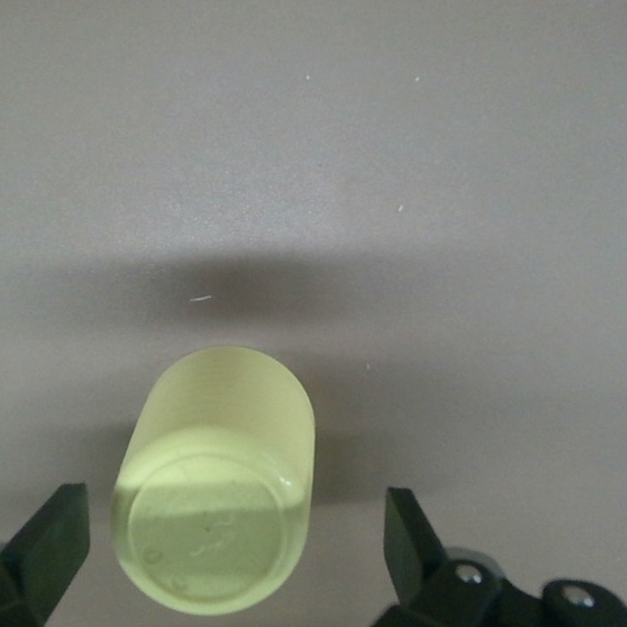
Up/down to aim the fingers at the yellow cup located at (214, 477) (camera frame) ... Up.
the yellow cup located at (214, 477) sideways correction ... Left: 0.005 metres.
